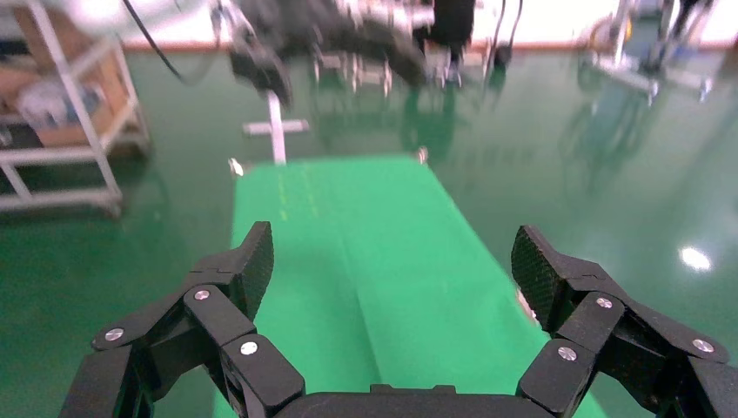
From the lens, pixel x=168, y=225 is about 182.4 centimetres away.
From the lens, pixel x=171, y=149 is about 242.9 centimetres away.
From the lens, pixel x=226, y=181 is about 214.1 centimetres away.
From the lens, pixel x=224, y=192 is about 205.7 centimetres away.
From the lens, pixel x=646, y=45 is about 427.6 centimetres away.
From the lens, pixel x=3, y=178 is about 189.7 centimetres away.
